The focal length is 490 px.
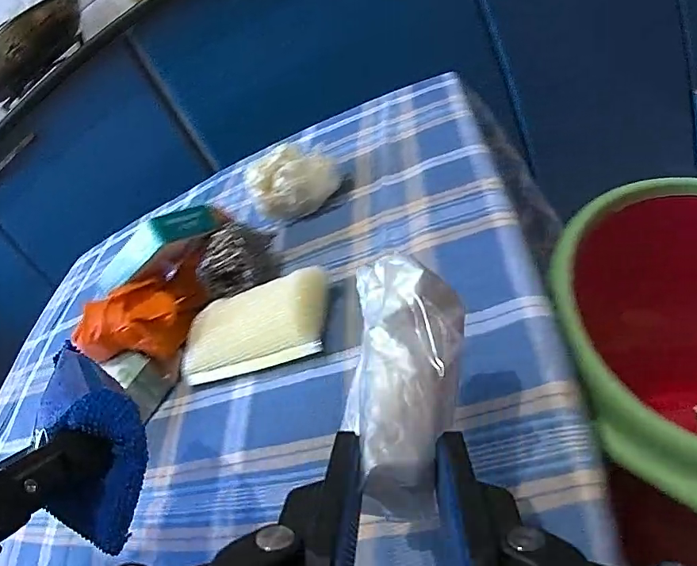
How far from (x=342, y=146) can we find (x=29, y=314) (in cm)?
73.8

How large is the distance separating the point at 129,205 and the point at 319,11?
1.354 ft

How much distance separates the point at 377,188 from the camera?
336mm

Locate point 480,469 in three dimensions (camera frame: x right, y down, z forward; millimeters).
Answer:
(46, 66, 159)

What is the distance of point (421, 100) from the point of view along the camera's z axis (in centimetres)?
42.3

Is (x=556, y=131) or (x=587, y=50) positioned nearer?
(x=587, y=50)

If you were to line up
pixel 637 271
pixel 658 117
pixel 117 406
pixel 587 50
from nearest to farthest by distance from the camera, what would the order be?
1. pixel 117 406
2. pixel 637 271
3. pixel 587 50
4. pixel 658 117

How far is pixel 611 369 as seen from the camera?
1.164 ft

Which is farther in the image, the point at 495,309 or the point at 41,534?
the point at 41,534

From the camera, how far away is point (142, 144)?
672mm

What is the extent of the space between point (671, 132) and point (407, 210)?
2.600 feet

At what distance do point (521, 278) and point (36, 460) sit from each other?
21.3 centimetres

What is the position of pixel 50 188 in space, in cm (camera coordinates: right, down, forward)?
(-48.8, -16.2, 67.7)

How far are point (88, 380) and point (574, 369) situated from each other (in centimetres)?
18.9

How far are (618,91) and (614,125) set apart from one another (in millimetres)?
67

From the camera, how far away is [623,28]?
639 mm

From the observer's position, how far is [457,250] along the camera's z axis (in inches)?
9.79

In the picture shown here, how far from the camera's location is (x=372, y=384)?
0.408 ft

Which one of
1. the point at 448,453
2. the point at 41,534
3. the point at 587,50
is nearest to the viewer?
the point at 448,453

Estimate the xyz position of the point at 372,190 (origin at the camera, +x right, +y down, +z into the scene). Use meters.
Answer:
(0.016, -0.065, 0.337)

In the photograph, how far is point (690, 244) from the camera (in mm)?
309

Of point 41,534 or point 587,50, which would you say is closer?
point 41,534

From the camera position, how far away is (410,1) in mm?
603
